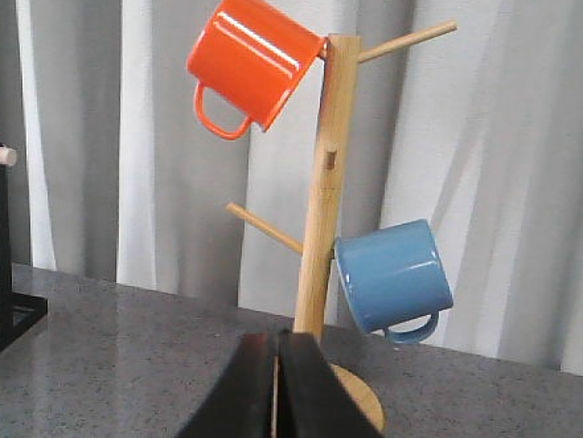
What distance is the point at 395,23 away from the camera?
553 mm

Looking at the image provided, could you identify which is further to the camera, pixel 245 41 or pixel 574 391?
pixel 574 391

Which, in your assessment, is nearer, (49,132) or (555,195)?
(555,195)

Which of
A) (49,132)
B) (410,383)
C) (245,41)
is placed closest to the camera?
(245,41)

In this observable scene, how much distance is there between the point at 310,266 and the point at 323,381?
0.37 meters

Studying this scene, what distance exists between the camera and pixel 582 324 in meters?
0.58

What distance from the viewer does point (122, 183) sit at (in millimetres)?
649

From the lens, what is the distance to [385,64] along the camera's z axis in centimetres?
56.7

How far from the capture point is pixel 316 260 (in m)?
0.46

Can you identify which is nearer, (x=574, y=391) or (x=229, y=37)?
(x=229, y=37)

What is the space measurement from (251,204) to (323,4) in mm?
201

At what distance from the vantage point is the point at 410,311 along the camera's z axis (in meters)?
0.44

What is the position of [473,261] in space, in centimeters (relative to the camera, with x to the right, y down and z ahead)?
(16.3, 3.8, 58.1)

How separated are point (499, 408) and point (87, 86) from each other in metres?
0.49

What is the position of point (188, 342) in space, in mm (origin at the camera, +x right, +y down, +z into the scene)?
(-94, 112, 588)

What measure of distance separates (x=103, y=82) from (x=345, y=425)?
2.053 feet

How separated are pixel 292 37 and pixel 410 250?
6.28 inches

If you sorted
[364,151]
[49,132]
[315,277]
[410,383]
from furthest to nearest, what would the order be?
[49,132], [364,151], [410,383], [315,277]

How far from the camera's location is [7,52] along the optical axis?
2.211ft

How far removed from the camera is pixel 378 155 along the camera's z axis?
0.60 meters

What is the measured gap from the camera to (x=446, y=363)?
590mm

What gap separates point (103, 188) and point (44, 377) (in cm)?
23.1

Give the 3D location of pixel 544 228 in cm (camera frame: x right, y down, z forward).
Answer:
(22.0, 0.8, 57.0)
